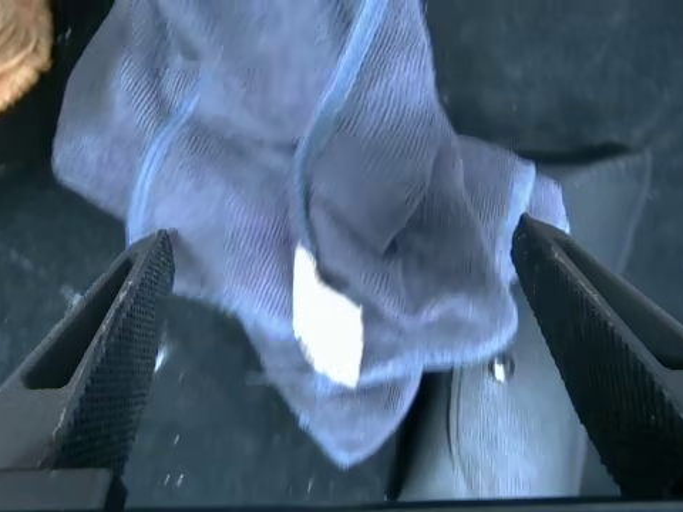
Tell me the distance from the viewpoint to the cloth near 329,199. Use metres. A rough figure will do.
About 0.12 metres from the camera.
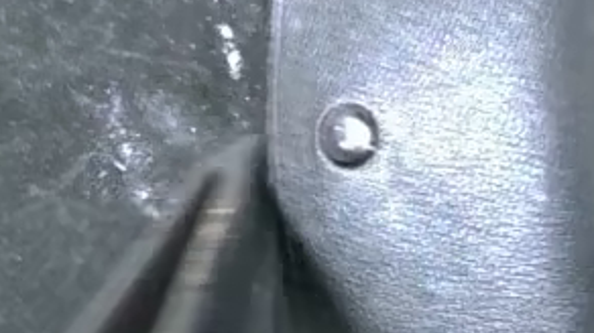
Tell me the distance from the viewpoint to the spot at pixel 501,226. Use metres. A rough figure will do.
About 0.09 metres from the camera.
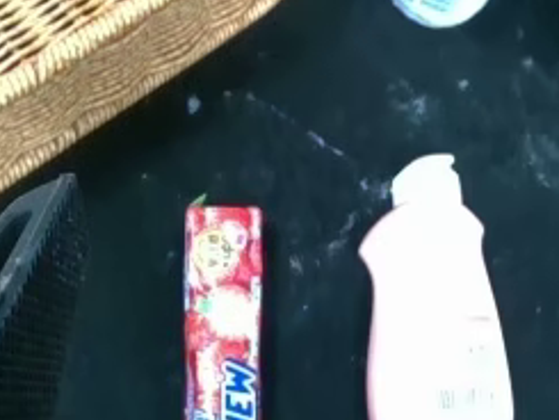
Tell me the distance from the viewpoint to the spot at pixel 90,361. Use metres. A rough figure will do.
About 0.29 metres from the camera.
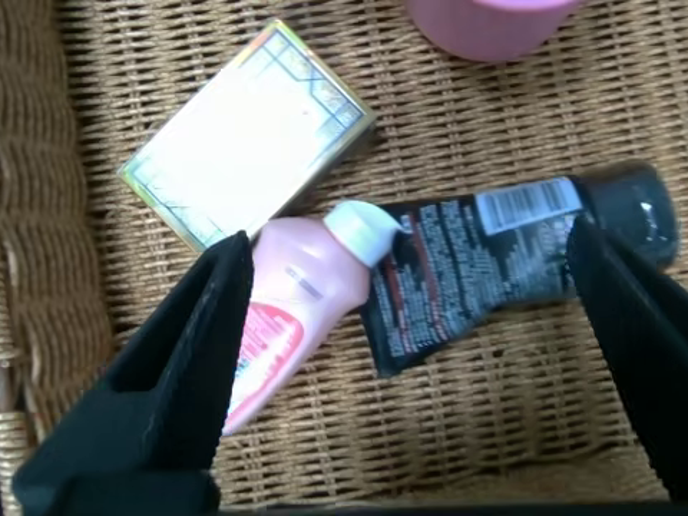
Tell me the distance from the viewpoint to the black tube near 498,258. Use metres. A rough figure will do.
About 0.18 metres from the camera.
